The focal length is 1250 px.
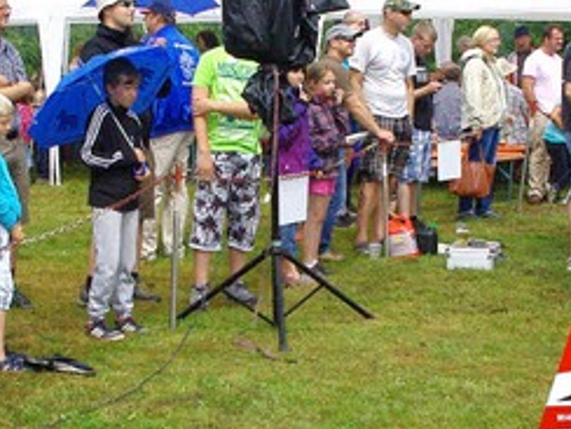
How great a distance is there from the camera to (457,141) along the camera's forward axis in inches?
426

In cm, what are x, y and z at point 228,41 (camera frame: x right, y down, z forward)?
(-31, -93, 673)

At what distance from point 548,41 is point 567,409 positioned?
766 cm

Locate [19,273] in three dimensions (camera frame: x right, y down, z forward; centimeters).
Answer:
(-184, 41, 877)

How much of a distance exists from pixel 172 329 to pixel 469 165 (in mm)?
5140

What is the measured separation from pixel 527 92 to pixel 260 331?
19.9 feet

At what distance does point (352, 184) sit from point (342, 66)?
4277mm

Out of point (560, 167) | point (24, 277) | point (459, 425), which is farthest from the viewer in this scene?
point (560, 167)

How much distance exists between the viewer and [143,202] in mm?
8200

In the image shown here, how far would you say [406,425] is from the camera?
17.8 ft

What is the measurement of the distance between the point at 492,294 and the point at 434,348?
159cm

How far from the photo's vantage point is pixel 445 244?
396 inches

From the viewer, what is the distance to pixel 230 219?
762 centimetres

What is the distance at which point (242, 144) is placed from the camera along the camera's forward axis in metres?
7.48

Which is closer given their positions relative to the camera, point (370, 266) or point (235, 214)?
point (235, 214)

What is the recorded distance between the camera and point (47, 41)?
15100 millimetres

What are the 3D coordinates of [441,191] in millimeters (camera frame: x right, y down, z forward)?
(1734, -261, 13879)

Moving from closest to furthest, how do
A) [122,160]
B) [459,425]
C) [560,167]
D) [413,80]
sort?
[459,425]
[122,160]
[413,80]
[560,167]

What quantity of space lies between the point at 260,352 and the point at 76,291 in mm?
2066

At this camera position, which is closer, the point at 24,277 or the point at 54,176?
the point at 24,277

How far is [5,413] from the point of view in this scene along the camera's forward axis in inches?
220

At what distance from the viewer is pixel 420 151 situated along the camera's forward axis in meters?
10.4

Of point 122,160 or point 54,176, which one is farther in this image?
point 54,176
